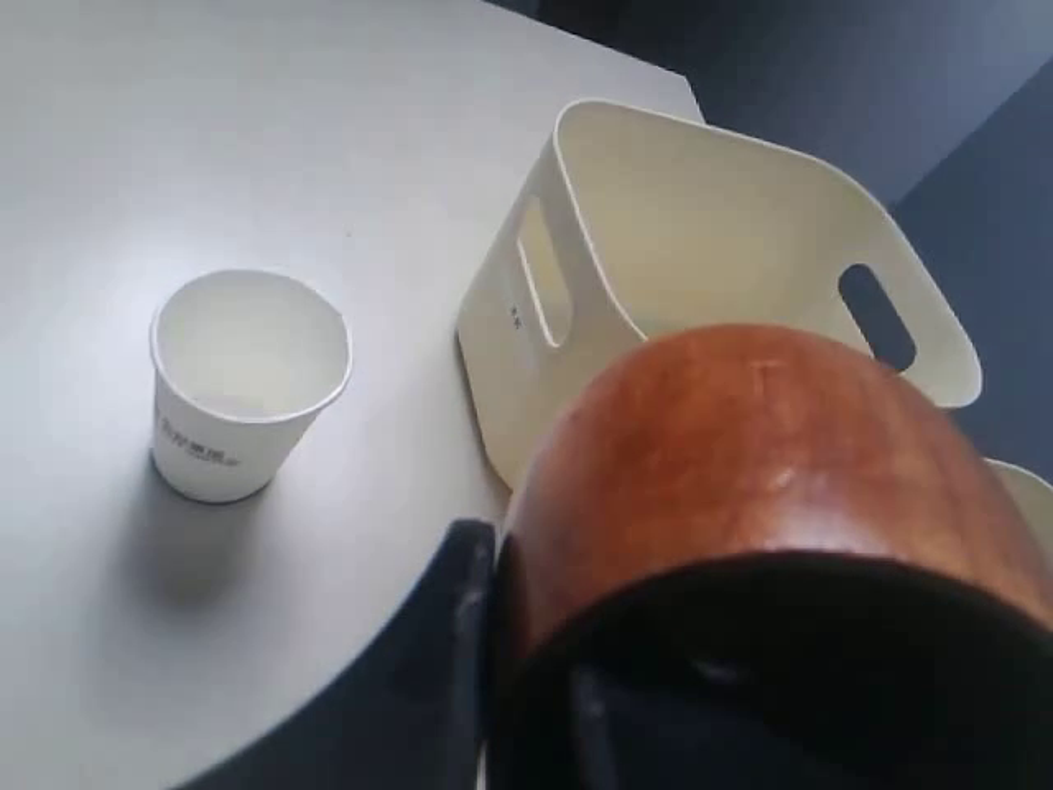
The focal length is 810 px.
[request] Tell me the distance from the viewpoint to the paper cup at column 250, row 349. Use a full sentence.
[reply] From the viewpoint of this photo, the paper cup at column 250, row 349 is 34.8 cm away.
